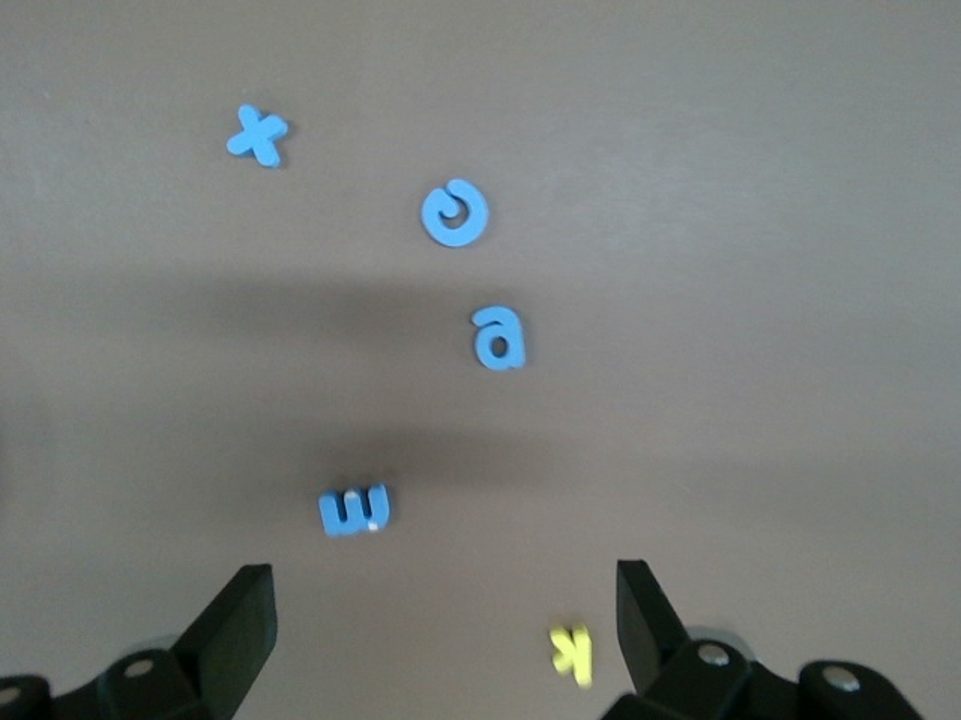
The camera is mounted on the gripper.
**Question:** gripper has to go left to reach the blue letter at (x=499, y=323)? Return a boolean.
**Answer:** False

**Question:** After a 300 millimeters push forward along its pointing axis, is the end effector still shy of the blue letter at (x=499, y=323)? Return a boolean.
**Answer:** False

**Question:** quick one: wrist camera frame, up or down for the fingers to point at the blue letter at (x=499, y=323)
**Answer:** Up

